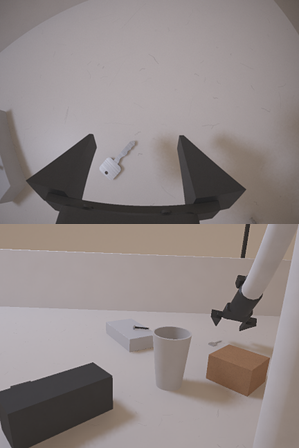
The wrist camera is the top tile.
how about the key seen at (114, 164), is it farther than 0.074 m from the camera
yes

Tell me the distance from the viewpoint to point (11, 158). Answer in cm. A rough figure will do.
16 cm

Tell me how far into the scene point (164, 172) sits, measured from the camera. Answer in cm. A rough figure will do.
14 cm

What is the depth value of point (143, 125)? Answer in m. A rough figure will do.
0.16 m

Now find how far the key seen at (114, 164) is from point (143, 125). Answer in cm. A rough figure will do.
5 cm

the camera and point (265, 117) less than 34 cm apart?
yes

